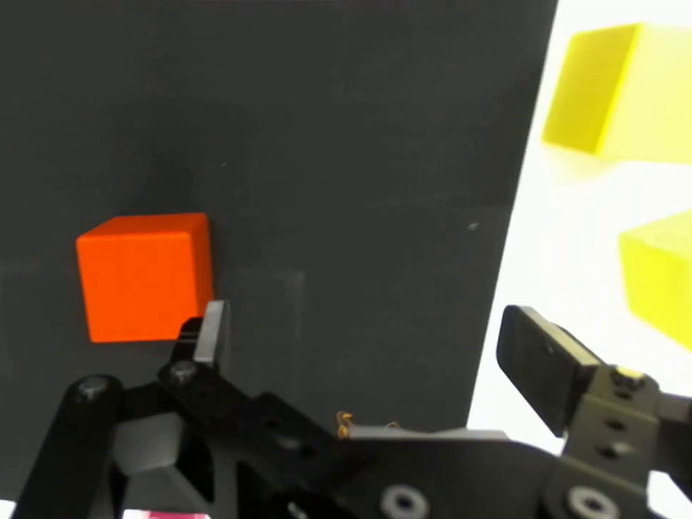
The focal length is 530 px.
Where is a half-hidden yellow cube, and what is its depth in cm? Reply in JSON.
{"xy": [678, 249], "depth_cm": 23.9}
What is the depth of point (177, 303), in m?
0.234
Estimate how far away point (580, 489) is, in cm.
7.3
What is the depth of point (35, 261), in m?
0.292
